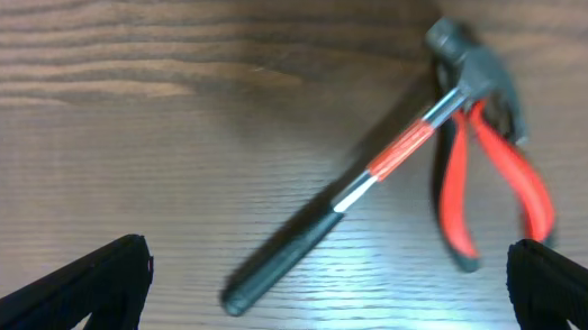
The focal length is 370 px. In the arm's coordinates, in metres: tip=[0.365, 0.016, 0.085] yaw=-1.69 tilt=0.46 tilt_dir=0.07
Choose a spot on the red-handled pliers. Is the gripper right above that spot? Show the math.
Red-handled pliers: at (515, 168)
Where the gripper would land: (343, 198)
Offset right in the picture: about 0.081 m
Offset up in the picture: about 0.016 m
Picture right, in the arm's axes = (cos(yaw), sin(yaw)) = (cos(-1.69), sin(-1.69)) = (-0.119, -0.993)
Picture up, in the arm's axes = (-sin(yaw), cos(yaw)) = (0.993, -0.119)
Move = offset right * picture right + offset up * picture up = 0.081 * (-0.119, -0.993) + 0.016 * (0.993, -0.119) = (0.006, -0.082) m
Goal = tip + move = (0.365, 0.016) + (0.006, -0.082) = (0.371, -0.066) m
Distance to move = sqrt(0.006^2 + (-0.082)^2) = 0.082 m
Lined up (within 0.02 m)? 0.082 >= 0.02, so no
